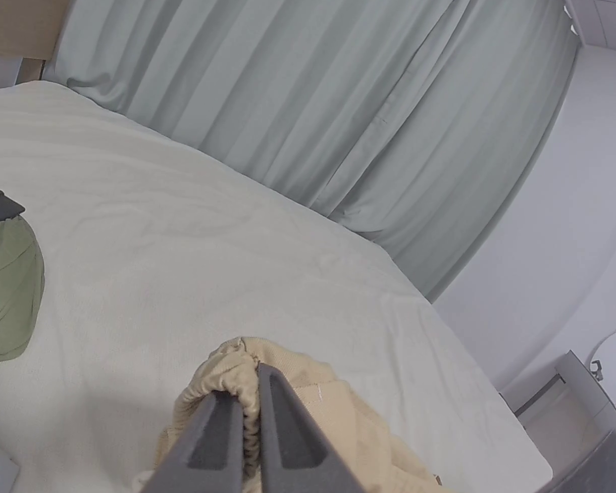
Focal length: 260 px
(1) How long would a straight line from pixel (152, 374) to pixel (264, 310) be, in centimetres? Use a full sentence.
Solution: In the real scene, pixel (152, 374) and pixel (264, 310) are separated by 21.8 cm, point to point.
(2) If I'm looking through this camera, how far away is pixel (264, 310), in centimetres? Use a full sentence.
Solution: The range from the camera to pixel (264, 310) is 41.3 cm.
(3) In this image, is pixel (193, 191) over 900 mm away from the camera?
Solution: No
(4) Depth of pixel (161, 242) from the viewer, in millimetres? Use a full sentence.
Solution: The camera sees pixel (161, 242) at a depth of 376 mm.
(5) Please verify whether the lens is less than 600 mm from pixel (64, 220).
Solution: Yes
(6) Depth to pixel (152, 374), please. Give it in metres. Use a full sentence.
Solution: From the viewpoint of this photo, pixel (152, 374) is 0.211 m away.
